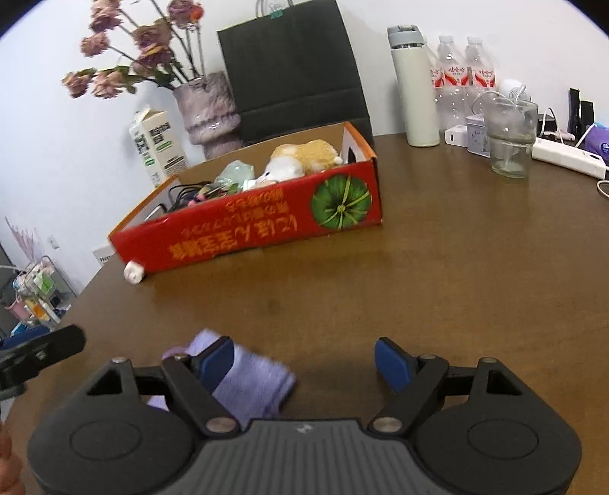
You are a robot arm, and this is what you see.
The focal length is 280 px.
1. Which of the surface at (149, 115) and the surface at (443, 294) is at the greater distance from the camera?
The surface at (149, 115).
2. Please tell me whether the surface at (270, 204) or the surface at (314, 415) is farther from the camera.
The surface at (270, 204).
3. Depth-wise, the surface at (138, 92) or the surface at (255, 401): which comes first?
The surface at (255, 401).
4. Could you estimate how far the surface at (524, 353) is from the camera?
13.2cm.
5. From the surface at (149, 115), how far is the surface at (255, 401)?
57.6cm.
